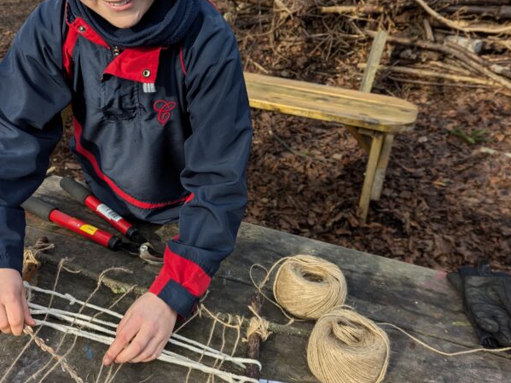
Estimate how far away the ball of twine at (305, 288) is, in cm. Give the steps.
Edge pixels: (272, 287), (347, 287)
True span ≈ 22.2 cm
Apparent span = 347 - 272 = 75 px
Focal length ≈ 550 px
Distance from the camera = focal length * true span / apparent span = 550 * 22.2 / 75 = 162.8 cm
